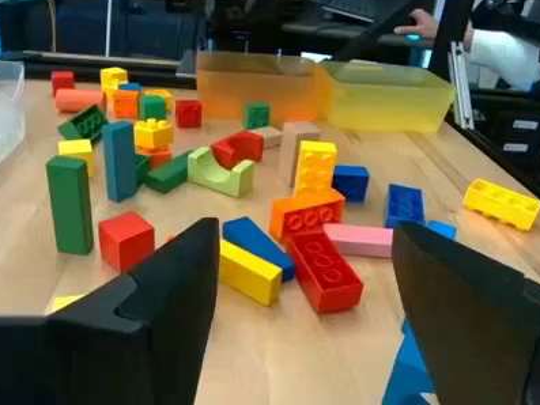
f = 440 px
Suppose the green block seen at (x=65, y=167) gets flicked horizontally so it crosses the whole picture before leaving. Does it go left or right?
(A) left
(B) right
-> (B) right
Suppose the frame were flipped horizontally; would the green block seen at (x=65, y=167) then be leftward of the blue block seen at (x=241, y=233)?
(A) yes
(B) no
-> (B) no
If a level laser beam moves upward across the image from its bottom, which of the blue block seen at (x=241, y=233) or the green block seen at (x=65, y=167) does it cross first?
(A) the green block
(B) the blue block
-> (B) the blue block
